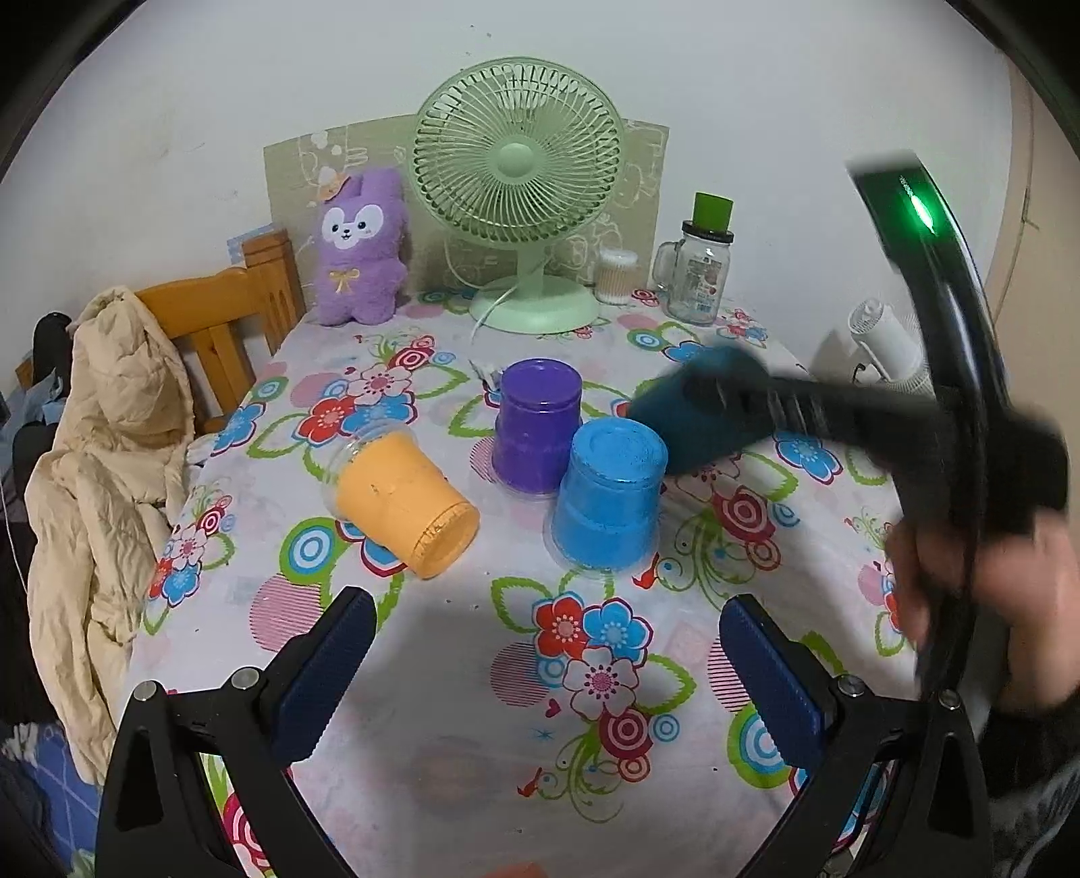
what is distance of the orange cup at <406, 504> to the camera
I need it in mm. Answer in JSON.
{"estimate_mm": 222}
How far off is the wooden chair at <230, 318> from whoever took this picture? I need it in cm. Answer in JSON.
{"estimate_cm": 49.5}
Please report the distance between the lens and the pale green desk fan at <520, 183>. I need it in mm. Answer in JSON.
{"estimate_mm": 321}
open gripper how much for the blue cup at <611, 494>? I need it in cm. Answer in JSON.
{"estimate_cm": 5.6}
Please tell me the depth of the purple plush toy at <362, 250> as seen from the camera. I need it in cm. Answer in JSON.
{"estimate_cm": 43.8}
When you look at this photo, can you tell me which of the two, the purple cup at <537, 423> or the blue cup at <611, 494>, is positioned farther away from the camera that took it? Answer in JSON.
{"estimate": "purple cup"}
